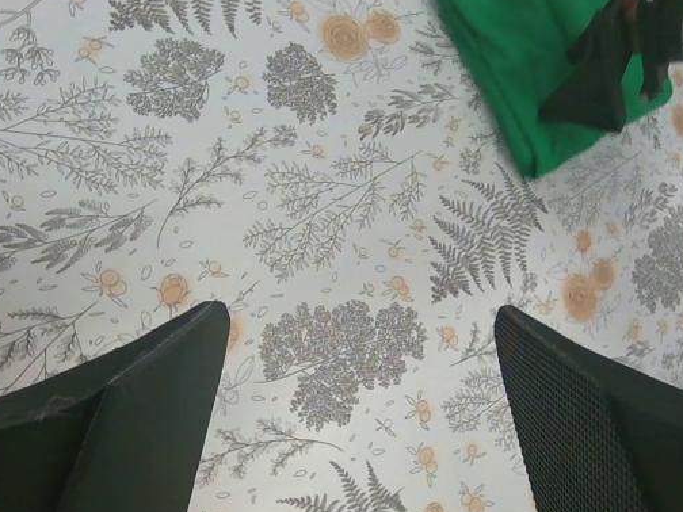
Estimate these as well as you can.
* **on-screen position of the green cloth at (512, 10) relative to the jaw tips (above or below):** Above.
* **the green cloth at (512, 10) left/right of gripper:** Right.
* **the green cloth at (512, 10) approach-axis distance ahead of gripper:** 0.400 m.
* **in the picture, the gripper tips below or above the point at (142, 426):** Above.
